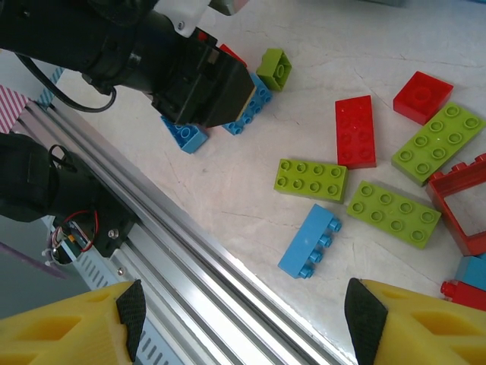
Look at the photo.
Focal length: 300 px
Sweeping your gaze down the frame from its upper edge, which would you notice first, the lime green brick near (454, 125) or the small lime brick near (396, 214)?
Answer:
The lime green brick
In normalised coordinates running from -1 at the right edge to +1 at the left edge, is the small lime brick near (396, 214)'s horizontal coordinate negative or positive?
Answer:
Negative
To look directly at the small lime brick near (396, 214), should a person sharing the camera's viewpoint turn right or left?
Answer:
Right
If the robot must leave behind whichever item appears nearer the bottom of the photo, which of the lime green brick near (454, 125) or the small lime brick near (396, 214) does it take?
Answer:
The lime green brick
